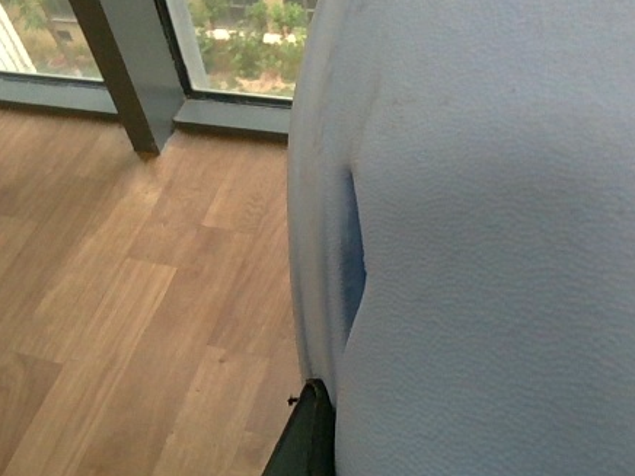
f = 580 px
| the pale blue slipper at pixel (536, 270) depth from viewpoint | 68 millimeters |
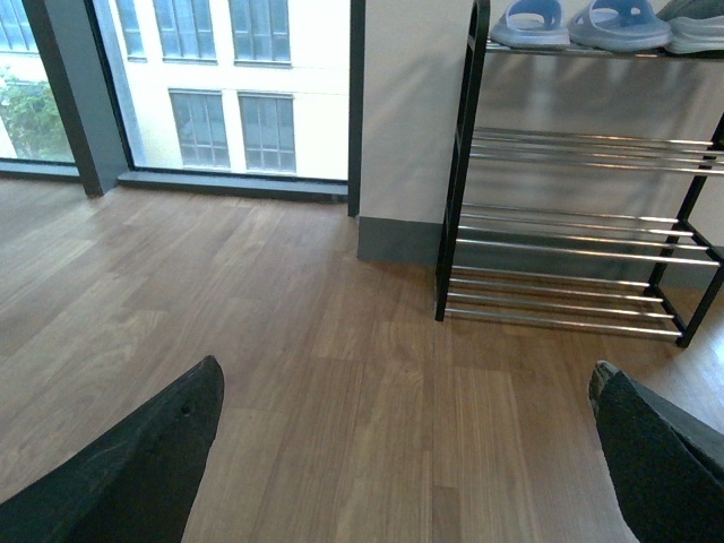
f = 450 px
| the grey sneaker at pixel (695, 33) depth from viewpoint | 647 millimeters |
